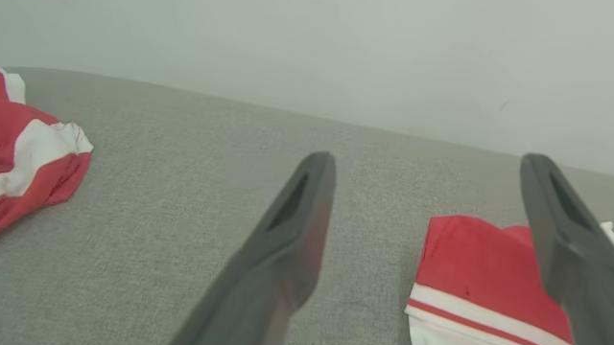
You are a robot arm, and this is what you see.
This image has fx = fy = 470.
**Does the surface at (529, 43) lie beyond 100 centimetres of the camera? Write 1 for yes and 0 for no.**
0

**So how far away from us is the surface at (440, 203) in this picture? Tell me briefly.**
Around 35.9 centimetres.

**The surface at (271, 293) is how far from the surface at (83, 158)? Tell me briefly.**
roughly 31.0 centimetres

